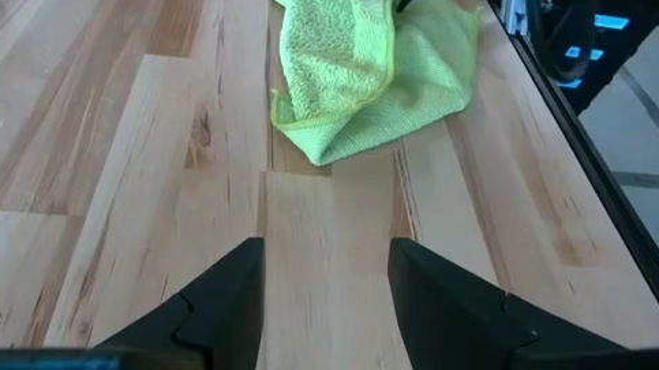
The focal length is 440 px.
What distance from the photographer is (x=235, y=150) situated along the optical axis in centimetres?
26.6

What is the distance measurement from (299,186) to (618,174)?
1.775 meters

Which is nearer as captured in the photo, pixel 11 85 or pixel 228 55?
pixel 11 85

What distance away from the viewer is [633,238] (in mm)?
285

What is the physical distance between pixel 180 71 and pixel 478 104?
221 mm

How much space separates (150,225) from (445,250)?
0.159 m

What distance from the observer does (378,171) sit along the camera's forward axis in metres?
0.279

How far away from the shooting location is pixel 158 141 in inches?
10.16

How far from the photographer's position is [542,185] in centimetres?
30.1

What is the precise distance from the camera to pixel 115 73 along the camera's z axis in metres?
0.288

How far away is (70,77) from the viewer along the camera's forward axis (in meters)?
0.277

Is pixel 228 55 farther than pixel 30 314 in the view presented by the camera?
Yes

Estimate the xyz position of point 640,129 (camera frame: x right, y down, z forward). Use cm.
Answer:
(126.9, -22.9, 190.2)

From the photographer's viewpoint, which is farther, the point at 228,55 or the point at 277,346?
the point at 228,55

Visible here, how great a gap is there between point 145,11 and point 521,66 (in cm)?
31.9

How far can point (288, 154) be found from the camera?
0.272m

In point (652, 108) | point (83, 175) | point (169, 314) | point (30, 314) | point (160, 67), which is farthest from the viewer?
point (652, 108)

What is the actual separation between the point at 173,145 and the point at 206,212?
0.053 m

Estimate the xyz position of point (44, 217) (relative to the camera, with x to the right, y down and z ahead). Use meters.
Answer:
(-0.144, 0.017, 0.211)

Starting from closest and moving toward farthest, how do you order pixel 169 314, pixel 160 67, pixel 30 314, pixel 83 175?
pixel 169 314, pixel 30 314, pixel 83 175, pixel 160 67

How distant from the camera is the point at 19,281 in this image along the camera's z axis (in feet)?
0.620

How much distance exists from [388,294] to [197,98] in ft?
0.571

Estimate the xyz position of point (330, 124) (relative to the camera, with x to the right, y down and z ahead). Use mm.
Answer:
(0, -35, 256)
